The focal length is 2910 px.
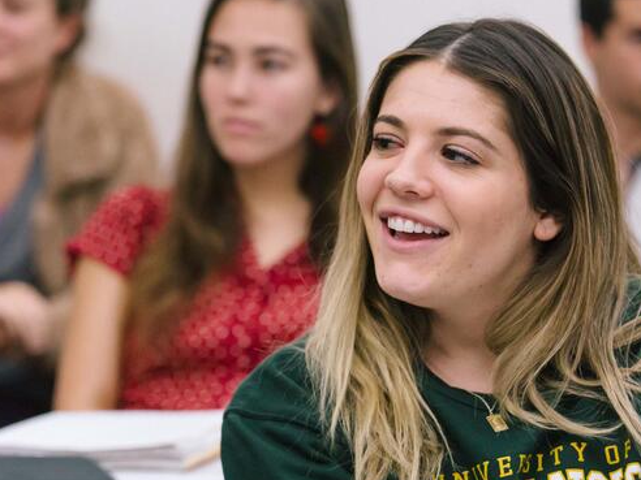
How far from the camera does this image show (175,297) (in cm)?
508

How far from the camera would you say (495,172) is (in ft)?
10.9

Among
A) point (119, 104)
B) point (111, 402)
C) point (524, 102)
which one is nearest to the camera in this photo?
point (524, 102)

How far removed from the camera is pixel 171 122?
7.77 meters

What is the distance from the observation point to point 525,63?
3.34m

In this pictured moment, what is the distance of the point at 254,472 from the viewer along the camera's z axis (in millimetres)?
3256

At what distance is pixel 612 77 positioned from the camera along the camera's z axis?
6.37 metres

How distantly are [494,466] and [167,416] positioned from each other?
3.80 feet

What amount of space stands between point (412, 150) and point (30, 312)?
304cm

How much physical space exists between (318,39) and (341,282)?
191 centimetres

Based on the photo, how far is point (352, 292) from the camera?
349 cm

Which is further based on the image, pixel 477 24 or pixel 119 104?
pixel 119 104

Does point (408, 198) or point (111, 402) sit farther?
point (111, 402)

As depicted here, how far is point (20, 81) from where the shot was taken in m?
6.87

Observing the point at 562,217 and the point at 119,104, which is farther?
the point at 119,104

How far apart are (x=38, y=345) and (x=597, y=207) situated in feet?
9.50

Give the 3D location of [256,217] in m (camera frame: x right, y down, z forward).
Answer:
(-0.12, -0.04, 5.34)

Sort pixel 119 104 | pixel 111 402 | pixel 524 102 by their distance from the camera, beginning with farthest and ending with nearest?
pixel 119 104 > pixel 111 402 > pixel 524 102

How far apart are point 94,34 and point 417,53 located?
4158 mm

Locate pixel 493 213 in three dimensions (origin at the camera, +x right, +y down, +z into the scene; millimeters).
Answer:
(198, -30, 3341)

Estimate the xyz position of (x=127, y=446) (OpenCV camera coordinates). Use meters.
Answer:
(-0.25, 0.27, 3.75)

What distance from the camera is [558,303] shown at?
3434 millimetres

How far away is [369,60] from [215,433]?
144 inches
